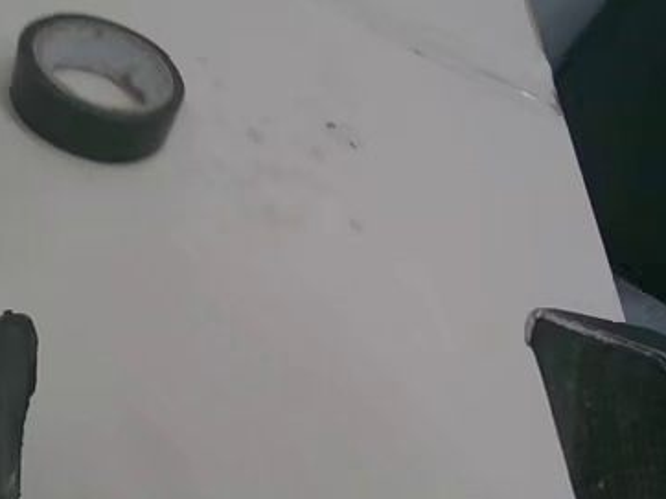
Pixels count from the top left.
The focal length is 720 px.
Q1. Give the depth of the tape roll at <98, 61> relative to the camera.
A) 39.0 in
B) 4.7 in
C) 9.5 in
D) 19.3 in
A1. C)

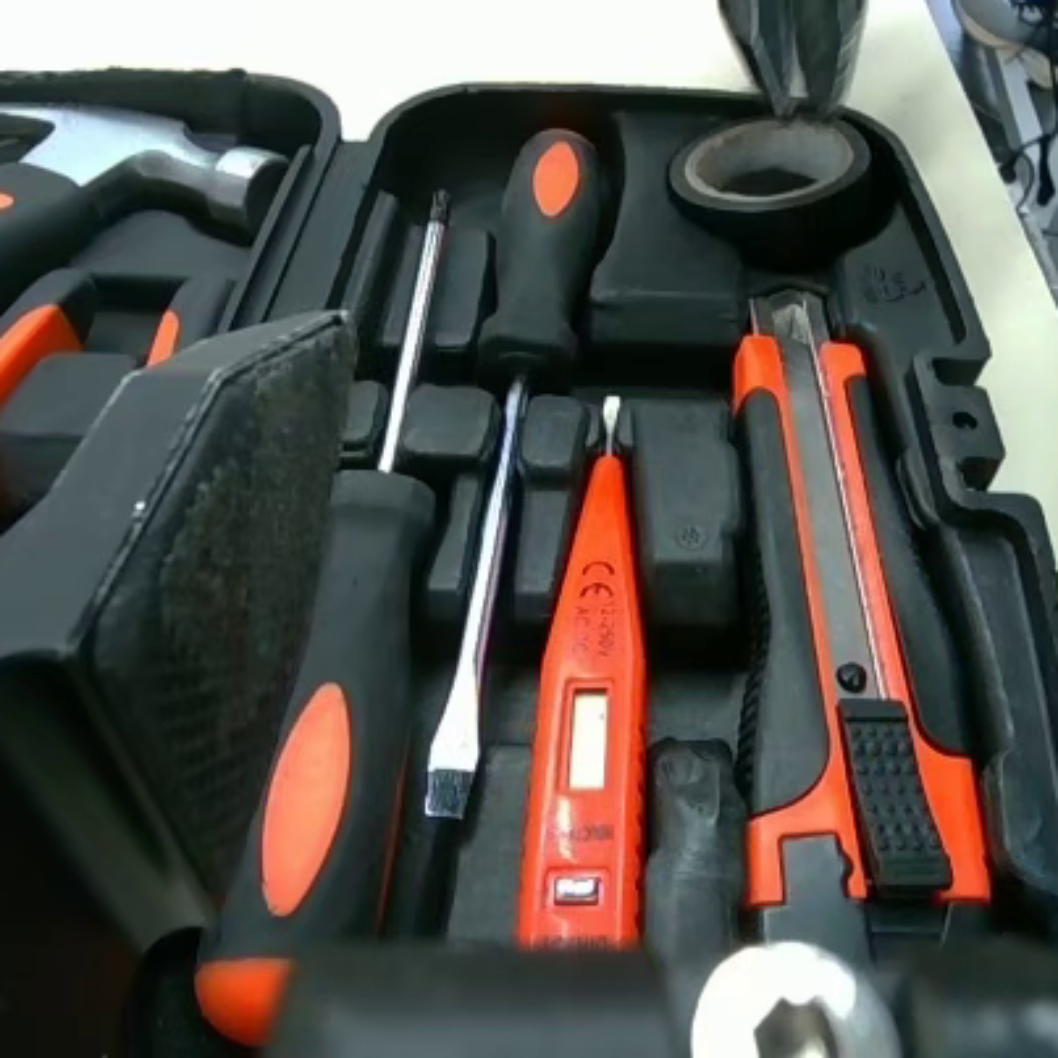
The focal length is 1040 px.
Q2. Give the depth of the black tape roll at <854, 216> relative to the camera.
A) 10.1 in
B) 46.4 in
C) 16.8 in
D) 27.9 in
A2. A)

